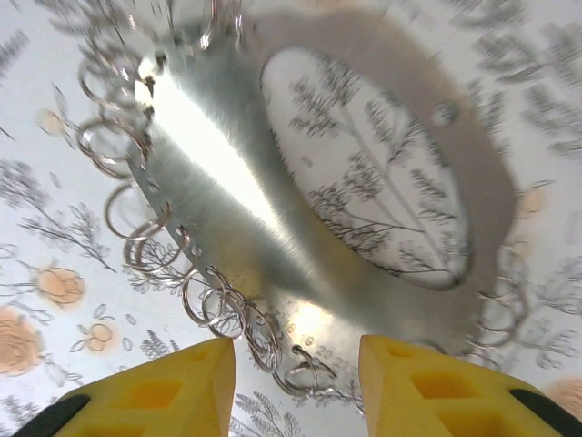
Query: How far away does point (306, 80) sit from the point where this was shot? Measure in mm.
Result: 131 mm
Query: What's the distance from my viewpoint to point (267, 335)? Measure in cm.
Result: 15.4 cm
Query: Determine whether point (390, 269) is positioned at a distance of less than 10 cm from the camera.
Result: no
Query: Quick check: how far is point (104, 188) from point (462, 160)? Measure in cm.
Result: 14.1 cm
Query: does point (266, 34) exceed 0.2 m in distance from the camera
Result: no
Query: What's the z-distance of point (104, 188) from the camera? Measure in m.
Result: 0.138 m
